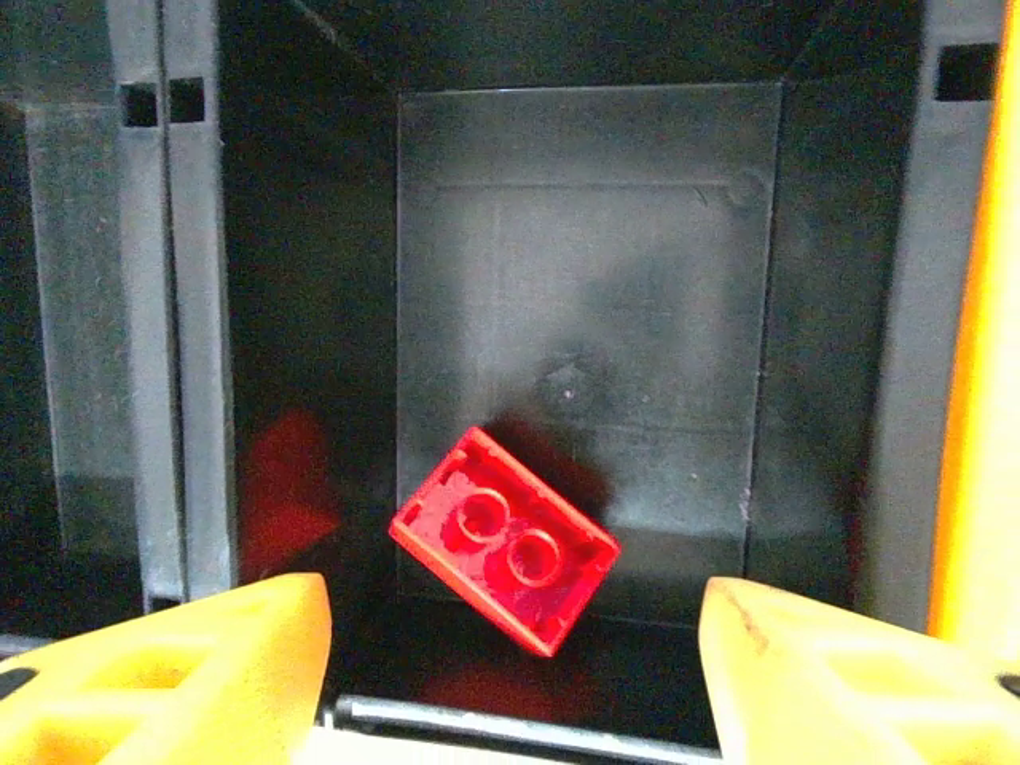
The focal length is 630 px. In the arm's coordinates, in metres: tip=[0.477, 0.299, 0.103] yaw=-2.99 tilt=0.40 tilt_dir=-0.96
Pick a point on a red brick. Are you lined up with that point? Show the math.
Red brick: pixel (504, 541)
Going straight down, the gripper lands at: (562, 489)
Gap right in the image ~ -0.014 m
Gap up in the image ~ -0.014 m
Image right, in the arm's axes = (cos(yaw), sin(yaw)) = (cos(-2.99), sin(-2.99)) = (-0.989, -0.151)
Image up, in the arm's axes = (-sin(yaw), cos(yaw)) = (0.151, -0.989)
Move = gap right * image right + gap up * image up = -0.014 * (-0.989, -0.151) + (-0.014) * (0.151, -0.989) = (0.012, 0.016) m
Goal = tip + move = (0.477, 0.299) + (0.012, 0.016) = (0.489, 0.315) m
Distance to move = sqrt(0.012**2 + 0.016**2) = 0.02000 m
Lined up (within 0.02 m)? 0.02000 >= 0.02, so no
